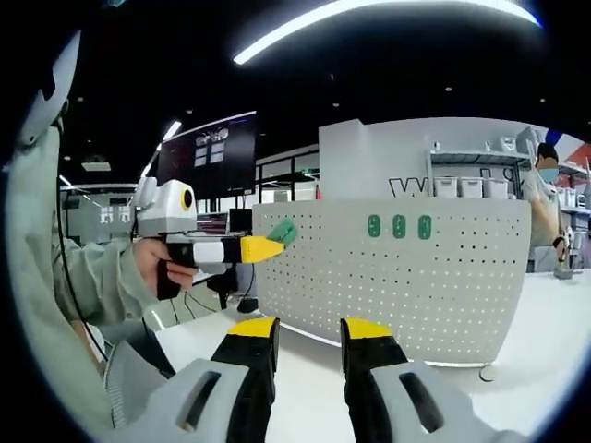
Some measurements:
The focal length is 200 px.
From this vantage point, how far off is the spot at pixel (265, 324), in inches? 3.7 in.
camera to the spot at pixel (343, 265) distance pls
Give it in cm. 41.8 cm.
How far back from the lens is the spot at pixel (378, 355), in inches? 2.5 in.
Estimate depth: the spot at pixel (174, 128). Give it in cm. 226.5 cm.
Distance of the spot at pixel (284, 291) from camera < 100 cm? Yes.
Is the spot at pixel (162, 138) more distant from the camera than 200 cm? Yes.
